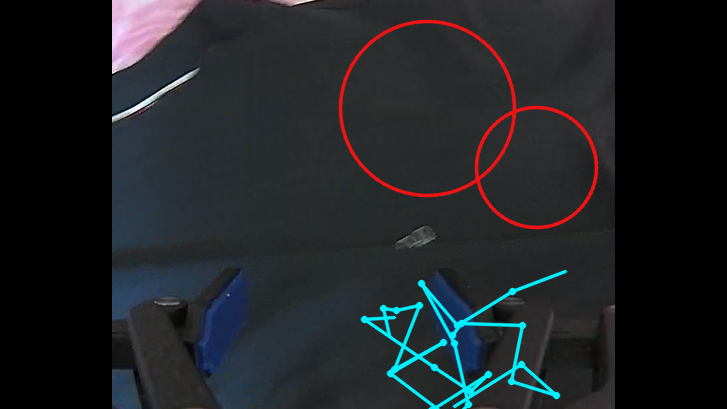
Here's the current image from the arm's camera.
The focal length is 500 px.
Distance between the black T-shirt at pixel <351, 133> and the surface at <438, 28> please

roughly 3.4 in

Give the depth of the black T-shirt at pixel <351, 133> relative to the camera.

Looks like 10.6 in.

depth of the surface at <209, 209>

Roughly 10.3 in from the viewpoint.

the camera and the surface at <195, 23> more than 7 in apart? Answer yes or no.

Yes.

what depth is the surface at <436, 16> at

Roughly 11.3 in from the viewpoint.

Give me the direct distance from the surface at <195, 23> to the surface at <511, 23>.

Roughly 7.9 in.

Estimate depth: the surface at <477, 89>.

10.7 in from the camera.

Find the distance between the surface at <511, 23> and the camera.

Close to 11.2 in.

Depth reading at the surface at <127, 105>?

The depth is 11.1 in.

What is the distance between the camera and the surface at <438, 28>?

11.2 in, roughly.

